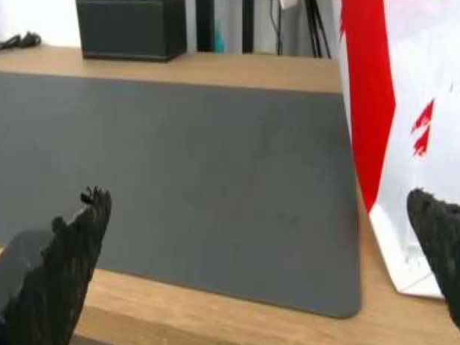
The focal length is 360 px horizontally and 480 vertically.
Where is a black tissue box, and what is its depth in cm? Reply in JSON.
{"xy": [137, 27], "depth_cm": 74.8}
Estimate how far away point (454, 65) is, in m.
0.201
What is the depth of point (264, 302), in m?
0.241
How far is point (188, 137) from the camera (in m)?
0.448
